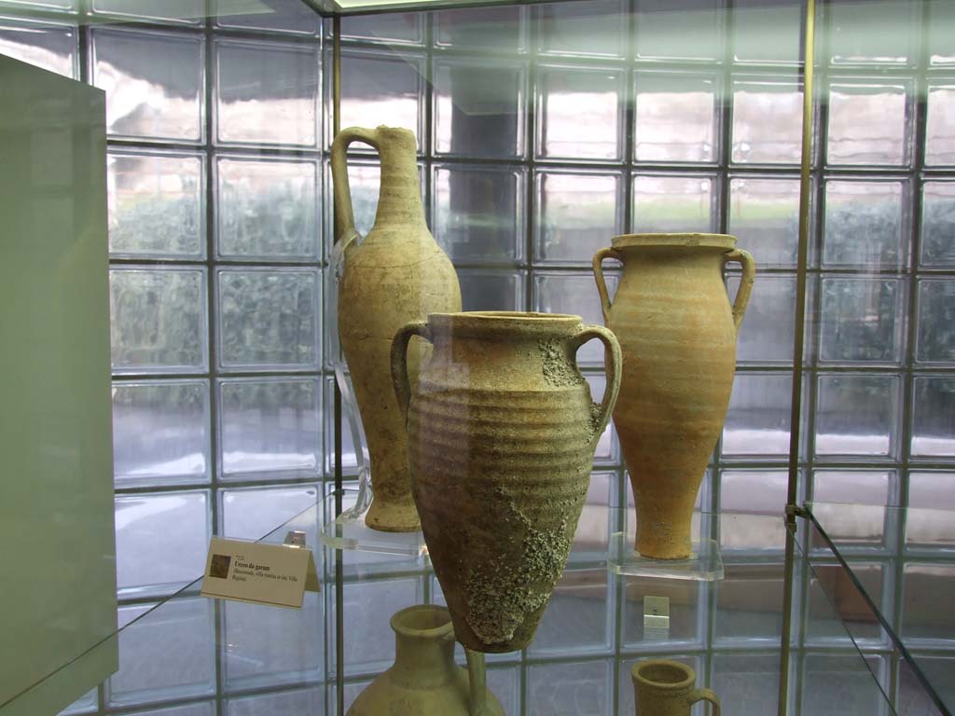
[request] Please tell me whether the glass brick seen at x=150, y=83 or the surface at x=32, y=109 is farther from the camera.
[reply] glass brick seen at x=150, y=83
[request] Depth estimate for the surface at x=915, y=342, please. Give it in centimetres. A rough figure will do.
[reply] 236
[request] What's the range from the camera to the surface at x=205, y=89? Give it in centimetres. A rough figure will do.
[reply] 233
